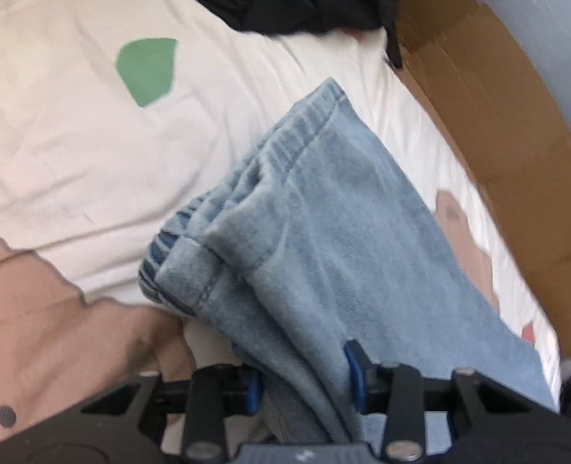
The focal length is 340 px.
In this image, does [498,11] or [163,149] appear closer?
[163,149]

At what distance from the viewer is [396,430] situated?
63mm

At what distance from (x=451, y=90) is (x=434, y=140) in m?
0.204

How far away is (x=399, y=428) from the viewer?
2.48 inches

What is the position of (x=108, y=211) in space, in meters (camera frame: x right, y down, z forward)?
(-0.100, -0.014, 0.173)

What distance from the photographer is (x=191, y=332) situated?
176mm

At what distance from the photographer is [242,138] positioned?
0.805 feet

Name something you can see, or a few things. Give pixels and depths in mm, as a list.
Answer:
- cream bedsheet (54,129): 169 mm

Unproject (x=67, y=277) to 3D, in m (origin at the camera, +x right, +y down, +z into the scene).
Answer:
(-0.113, 0.020, 0.149)

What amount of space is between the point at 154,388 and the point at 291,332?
0.050 m

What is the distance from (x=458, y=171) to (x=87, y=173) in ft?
1.604

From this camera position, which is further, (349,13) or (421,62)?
(421,62)

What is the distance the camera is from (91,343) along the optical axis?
14.4cm

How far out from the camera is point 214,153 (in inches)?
8.93

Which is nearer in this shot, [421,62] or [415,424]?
[415,424]

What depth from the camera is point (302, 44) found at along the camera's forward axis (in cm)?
32.9

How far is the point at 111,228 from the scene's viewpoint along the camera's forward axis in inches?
6.75

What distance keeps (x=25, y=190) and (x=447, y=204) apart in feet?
1.442
